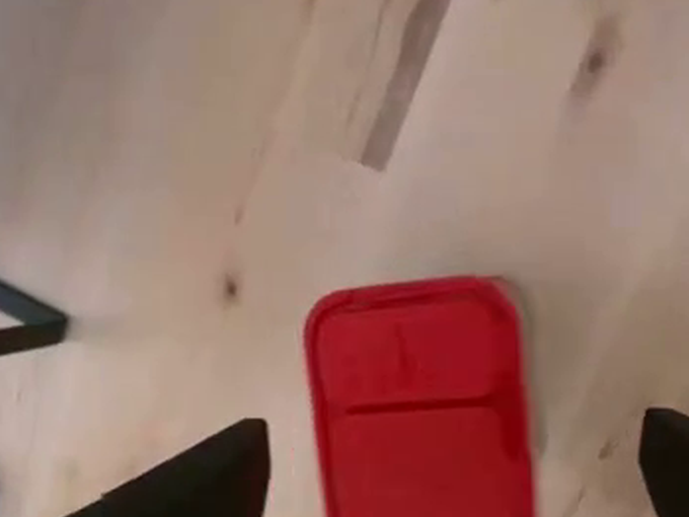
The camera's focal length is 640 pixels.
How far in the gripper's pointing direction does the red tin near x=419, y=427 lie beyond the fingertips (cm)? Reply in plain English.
The approach depth from the fingertips to the red tin is about 2.5 cm.
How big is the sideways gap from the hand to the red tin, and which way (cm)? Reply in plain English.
Measured sideways from the fingers, the position of the red tin is 0.5 cm to the left.
